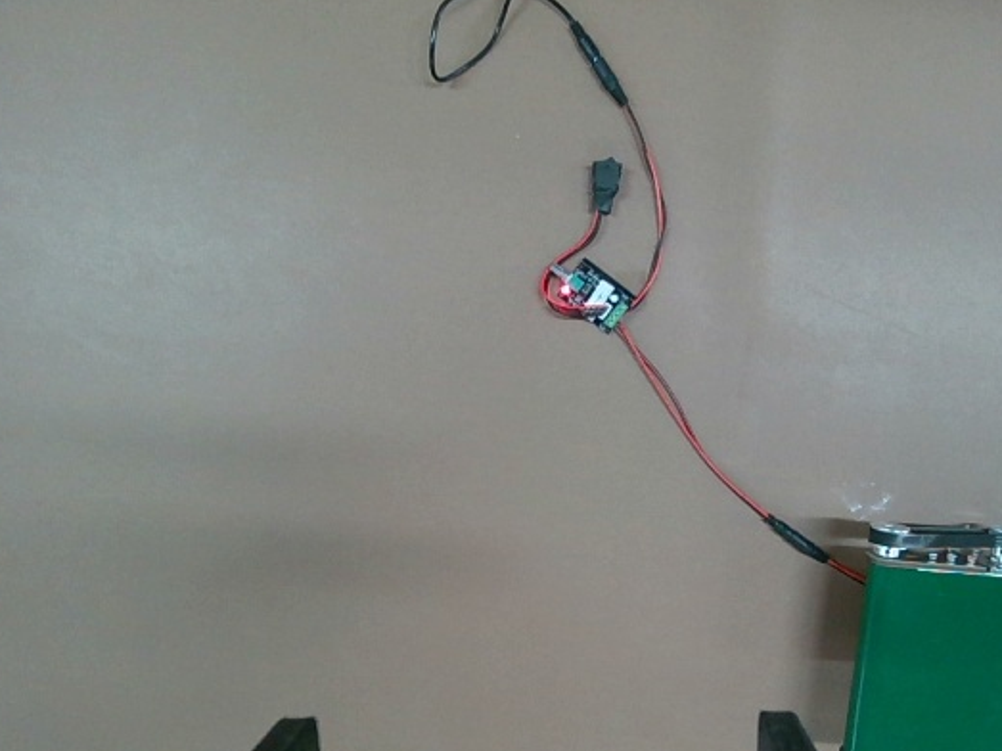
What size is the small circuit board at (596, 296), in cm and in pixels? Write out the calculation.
True size ~ 5.0 cm
Edges: (567, 275), (621, 315)
Size in the image = sqrt((621 - 567)**2 + (315 - 275)**2) = 67 px
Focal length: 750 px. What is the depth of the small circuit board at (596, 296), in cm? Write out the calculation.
Depth = focal length * true size / size in the image = 750 * 5.0 / 67 = 56.0 cm
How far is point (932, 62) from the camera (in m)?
0.543
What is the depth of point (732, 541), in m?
0.589
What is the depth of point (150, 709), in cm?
59.7
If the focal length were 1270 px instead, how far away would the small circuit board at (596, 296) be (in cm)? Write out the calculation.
Depth = focal length * true size / size in the image = 1270 * 5.0 / 67 = 94.8 cm
